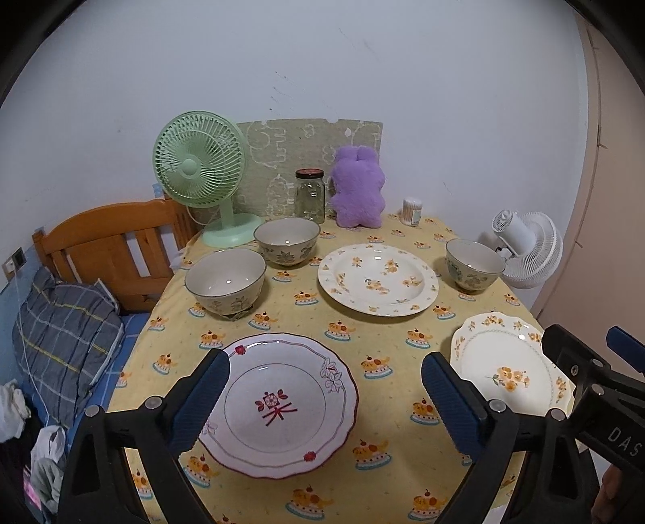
[request] What's the distance from my viewpoint to the red-rimmed white plate seen at column 281, row 405? Reply in plain English.
[reply] Roughly 24.6 cm.
[request] Distance of the round floral plate seen at column 377, row 277 from camera < 25 cm? (yes/no)
[reply] no
[request] whether the bench seen at column 386, row 350 is farther from the viewer than the point at column 216, row 231
(yes/no)
[reply] no
